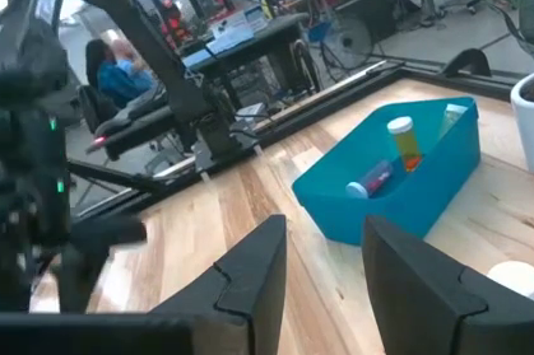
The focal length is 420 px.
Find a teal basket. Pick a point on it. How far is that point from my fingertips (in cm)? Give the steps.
Where the fingertips would meet: at (325, 229), depth ≈ 10.9 cm
Teal basket: at (413, 199), depth ≈ 35.0 cm
Ahead = object depth − fingertip depth = 35.0 − 10.9 = 24.1 cm
Right of the fingertips ≈ 9.8 cm
Down from the fingertips ≈ 1.6 cm
Distance = √(ahead² + right² + down²) = √(24.1² + 9.8² + 1.6²) = 26.1 cm
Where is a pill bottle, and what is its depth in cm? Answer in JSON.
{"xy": [402, 126], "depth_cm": 43.1}
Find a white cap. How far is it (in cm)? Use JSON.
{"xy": [515, 275], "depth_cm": 22.4}
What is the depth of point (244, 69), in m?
1.456
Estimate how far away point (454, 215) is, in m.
0.379
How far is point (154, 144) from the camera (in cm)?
124.6
